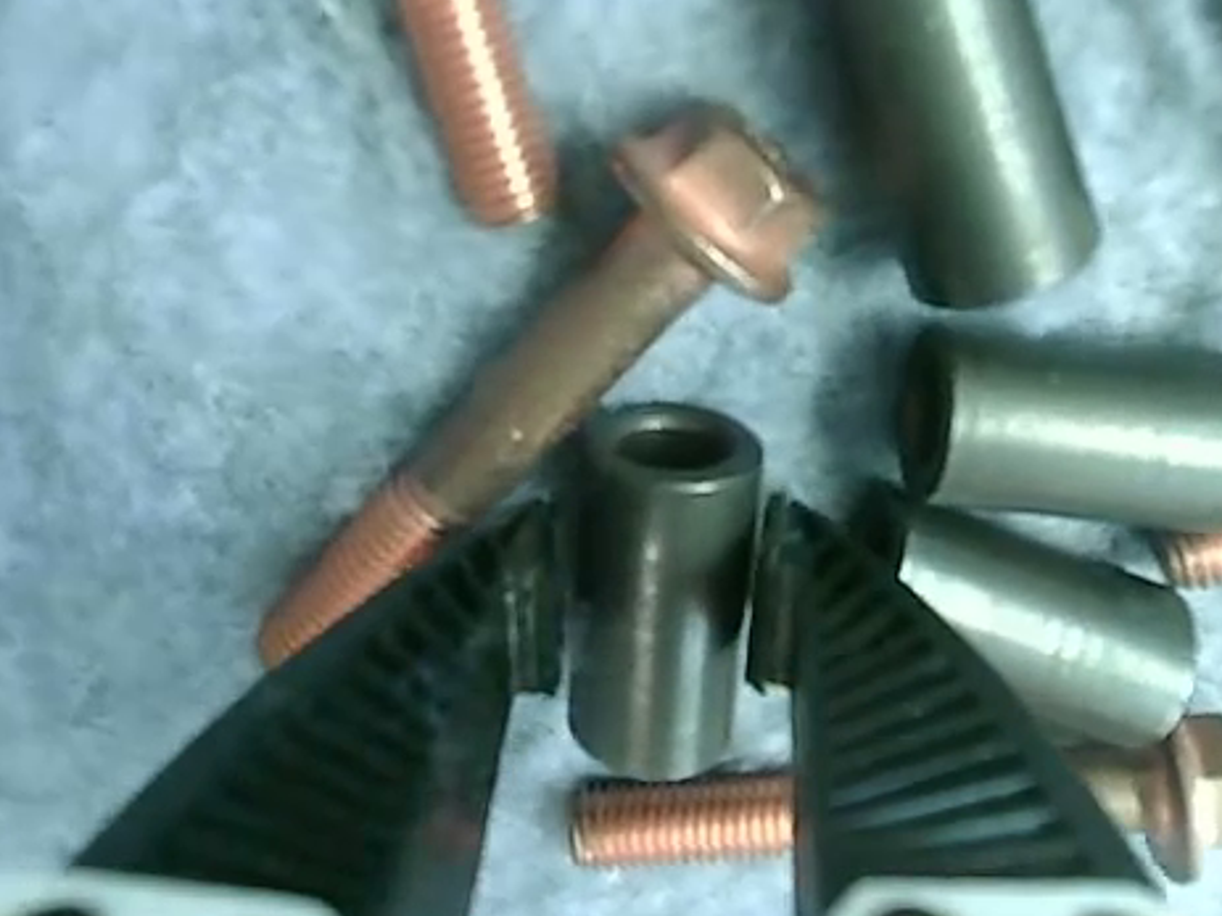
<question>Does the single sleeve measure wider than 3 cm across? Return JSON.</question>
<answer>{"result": false}</answer>
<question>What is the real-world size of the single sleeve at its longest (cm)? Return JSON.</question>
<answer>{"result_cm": 3.8}</answer>
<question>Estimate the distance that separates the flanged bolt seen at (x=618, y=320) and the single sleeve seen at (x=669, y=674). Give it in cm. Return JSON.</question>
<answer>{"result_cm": 3.5}</answer>
